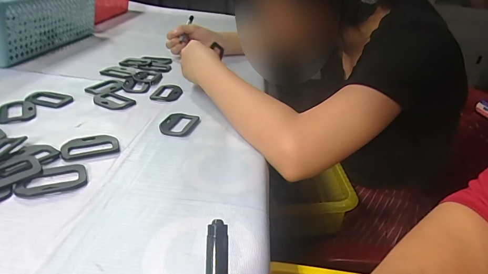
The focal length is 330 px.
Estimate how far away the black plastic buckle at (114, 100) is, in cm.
49.3
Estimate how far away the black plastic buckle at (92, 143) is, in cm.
37.9
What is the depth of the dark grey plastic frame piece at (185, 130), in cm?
44.7
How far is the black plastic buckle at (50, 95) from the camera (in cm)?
47.9
